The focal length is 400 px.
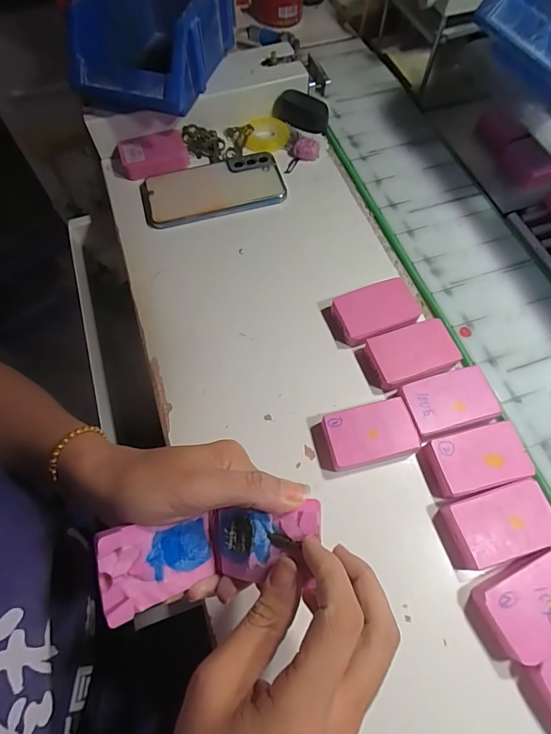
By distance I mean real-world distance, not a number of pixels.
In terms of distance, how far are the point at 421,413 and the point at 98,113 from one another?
45.6 centimetres

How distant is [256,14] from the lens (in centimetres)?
63.3

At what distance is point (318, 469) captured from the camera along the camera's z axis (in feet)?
1.04

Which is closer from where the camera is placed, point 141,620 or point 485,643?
point 485,643

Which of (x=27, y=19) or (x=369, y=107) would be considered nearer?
(x=369, y=107)

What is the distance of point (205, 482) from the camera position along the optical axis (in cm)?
21.5

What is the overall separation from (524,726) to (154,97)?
0.58 m

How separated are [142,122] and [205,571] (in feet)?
1.54

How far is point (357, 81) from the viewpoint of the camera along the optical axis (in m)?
0.51

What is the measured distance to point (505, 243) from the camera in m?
0.40

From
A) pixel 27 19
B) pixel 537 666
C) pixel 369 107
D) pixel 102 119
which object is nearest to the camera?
pixel 537 666

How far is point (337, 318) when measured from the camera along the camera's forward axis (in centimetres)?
35.8

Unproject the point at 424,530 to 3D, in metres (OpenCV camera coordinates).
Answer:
(0.111, 0.122, 0.298)

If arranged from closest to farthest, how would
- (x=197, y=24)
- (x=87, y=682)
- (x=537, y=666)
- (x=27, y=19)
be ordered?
(x=537, y=666) < (x=87, y=682) < (x=197, y=24) < (x=27, y=19)

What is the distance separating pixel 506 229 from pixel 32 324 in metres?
1.30

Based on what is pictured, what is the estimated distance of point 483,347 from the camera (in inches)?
13.80

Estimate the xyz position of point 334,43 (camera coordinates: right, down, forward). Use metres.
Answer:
(0.088, -0.481, 0.594)

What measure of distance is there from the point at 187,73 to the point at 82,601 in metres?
0.48

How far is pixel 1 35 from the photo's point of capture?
823 mm

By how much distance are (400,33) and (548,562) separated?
2.157 feet

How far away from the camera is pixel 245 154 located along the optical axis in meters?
0.47

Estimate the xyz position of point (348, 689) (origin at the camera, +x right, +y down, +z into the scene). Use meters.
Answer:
(0.030, 0.135, 0.167)

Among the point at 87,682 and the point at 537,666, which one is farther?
the point at 87,682
